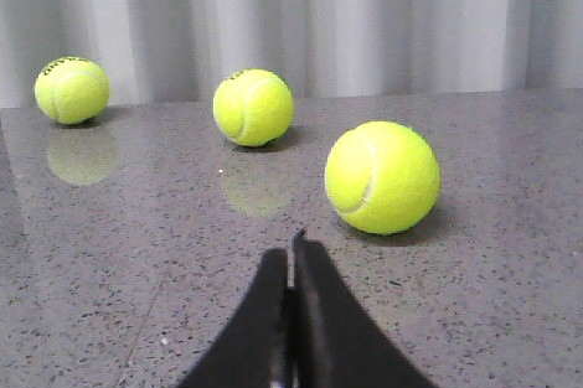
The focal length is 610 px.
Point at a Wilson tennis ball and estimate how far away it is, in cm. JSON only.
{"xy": [71, 87], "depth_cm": 57.5}
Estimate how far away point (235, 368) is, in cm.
7.4
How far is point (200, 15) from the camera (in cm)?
68.1
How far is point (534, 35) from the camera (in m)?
0.674
